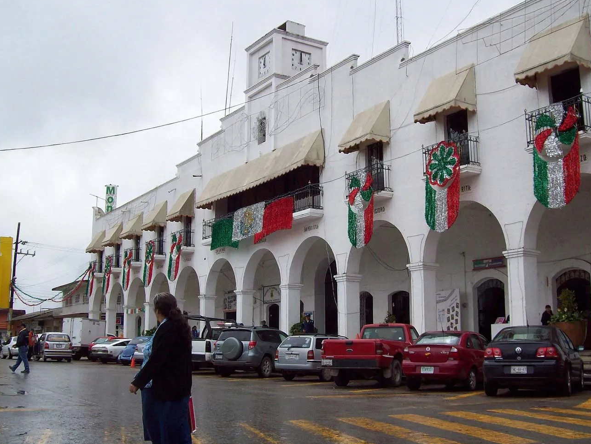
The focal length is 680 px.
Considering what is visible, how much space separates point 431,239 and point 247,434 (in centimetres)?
1305

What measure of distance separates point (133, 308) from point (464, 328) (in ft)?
83.3

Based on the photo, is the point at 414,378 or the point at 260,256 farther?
the point at 260,256

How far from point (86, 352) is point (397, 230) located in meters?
21.6

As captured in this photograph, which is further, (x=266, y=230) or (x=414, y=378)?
(x=266, y=230)

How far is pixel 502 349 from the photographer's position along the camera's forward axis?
1325cm

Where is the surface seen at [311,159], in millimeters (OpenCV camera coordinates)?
(594, -2291, 25022)

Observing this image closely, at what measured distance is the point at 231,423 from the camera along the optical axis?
9.75 m

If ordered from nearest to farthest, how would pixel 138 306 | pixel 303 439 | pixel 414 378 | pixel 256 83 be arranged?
pixel 303 439 → pixel 414 378 → pixel 256 83 → pixel 138 306

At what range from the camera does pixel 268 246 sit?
1123 inches

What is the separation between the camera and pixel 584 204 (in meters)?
19.3

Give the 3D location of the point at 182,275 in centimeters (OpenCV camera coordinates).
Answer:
(-598, 284, 3591)

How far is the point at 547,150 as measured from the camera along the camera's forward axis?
55.3 ft

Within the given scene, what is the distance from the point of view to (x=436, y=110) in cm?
1941

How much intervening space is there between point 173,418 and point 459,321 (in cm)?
1796

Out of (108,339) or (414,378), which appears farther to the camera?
(108,339)

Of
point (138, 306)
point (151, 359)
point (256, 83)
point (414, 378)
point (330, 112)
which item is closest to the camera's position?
point (151, 359)

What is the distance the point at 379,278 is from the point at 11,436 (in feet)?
63.9

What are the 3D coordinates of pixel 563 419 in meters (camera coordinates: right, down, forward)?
(3.76, 2.77, 9.52)

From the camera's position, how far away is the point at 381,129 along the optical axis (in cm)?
2218

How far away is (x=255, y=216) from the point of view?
28.1 meters

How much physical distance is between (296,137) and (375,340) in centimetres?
1275

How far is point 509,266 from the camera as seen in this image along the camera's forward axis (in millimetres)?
17998
